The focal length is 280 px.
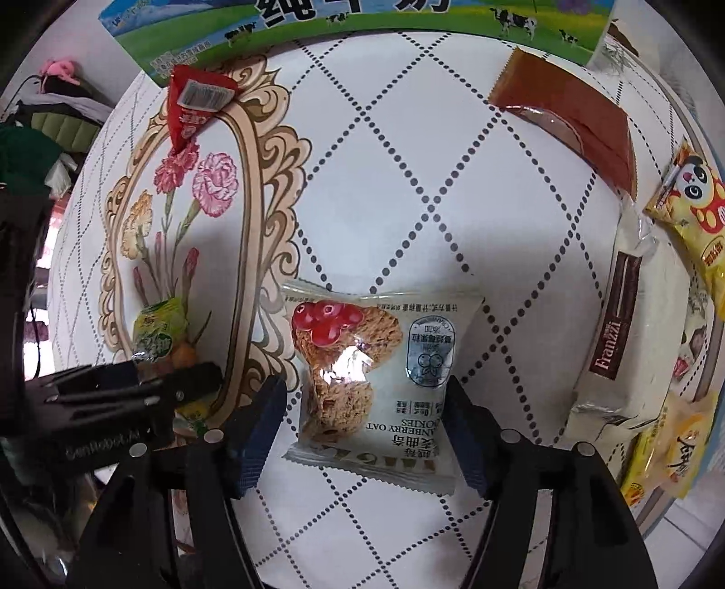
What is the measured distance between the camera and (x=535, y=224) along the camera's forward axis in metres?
0.110

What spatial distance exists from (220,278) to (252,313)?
0.038m

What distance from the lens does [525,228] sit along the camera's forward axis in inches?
4.39

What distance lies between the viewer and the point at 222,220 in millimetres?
170

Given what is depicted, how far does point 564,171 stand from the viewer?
0.103 m

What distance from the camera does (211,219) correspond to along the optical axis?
0.174 metres

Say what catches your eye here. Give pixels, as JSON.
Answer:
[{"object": "wafer pack", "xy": [625, 345]}, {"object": "brown packet", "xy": [575, 123]}, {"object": "red sachet", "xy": [194, 104]}, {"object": "milk carton", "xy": [345, 27]}, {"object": "panda snack", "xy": [693, 217]}, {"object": "cookie packet", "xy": [371, 380]}]

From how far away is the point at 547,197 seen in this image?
107 mm

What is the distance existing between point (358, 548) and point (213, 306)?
8.13 inches

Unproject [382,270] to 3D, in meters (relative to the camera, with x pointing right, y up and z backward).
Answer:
(0.010, 0.017, -0.134)

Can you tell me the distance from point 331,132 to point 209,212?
10.4 centimetres

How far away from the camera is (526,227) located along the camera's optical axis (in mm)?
111

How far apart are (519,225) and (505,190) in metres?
0.018

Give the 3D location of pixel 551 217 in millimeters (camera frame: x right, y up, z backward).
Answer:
(90, 43, -107)

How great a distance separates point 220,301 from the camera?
0.174 meters
